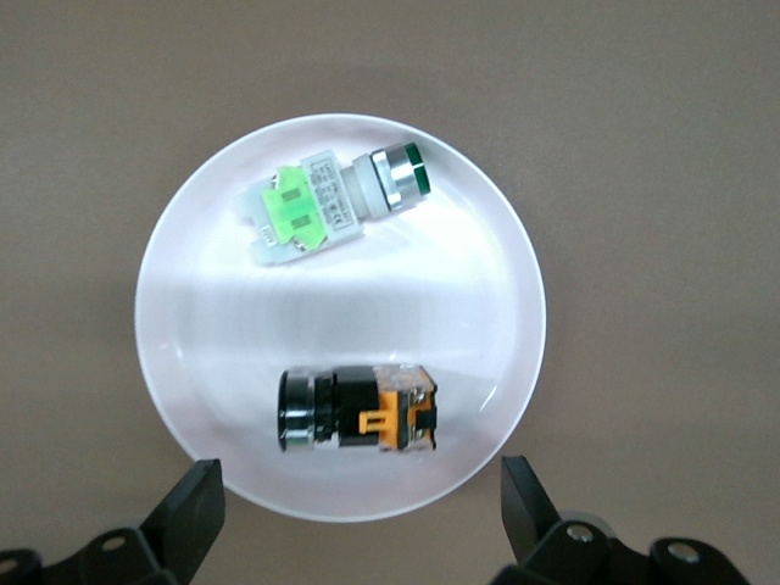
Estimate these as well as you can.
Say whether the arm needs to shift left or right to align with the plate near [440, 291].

right

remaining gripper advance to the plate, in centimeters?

6.7

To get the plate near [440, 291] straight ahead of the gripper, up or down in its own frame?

up

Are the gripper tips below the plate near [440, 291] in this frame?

yes

